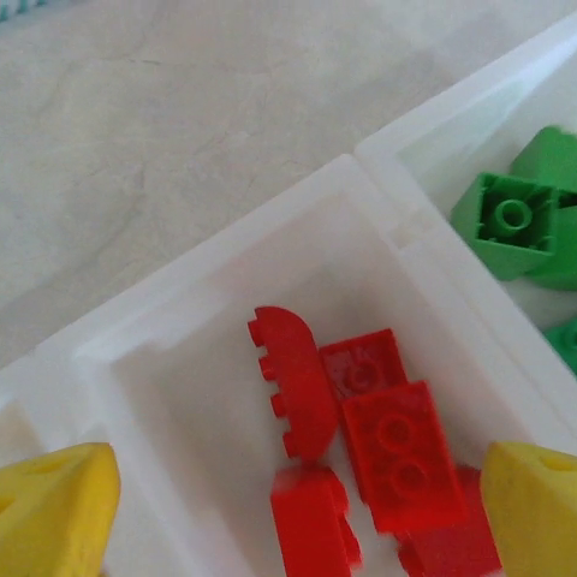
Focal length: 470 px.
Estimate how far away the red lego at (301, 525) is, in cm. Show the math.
True span ≈ 2.2 cm
Edges: (276, 532), (344, 516)
Span in pixels = √((344 - 276)² + (532 - 516)²) = 70 px
Distance = focal length · true span / span in pixels = 470 · 2.2 / 70 = 14.8 cm
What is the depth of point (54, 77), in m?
0.260
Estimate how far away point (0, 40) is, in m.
0.266
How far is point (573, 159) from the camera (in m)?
0.205
